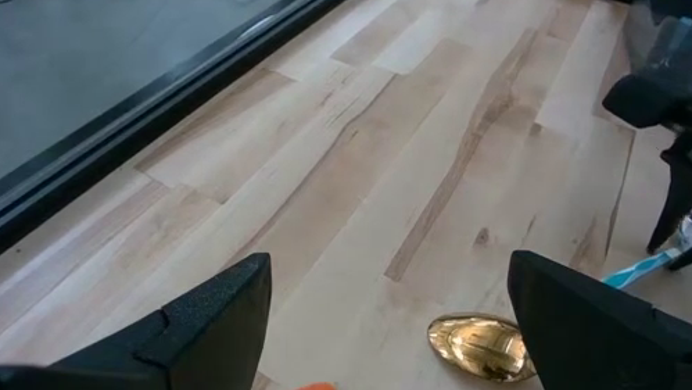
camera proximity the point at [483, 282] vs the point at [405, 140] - The point at [483, 282]
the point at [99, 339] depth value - 27.5cm
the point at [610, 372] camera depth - 7.1cm
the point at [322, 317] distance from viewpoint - 28.8cm
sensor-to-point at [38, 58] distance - 209.7cm
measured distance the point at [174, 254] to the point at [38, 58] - 232.1cm
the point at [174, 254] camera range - 31.6cm
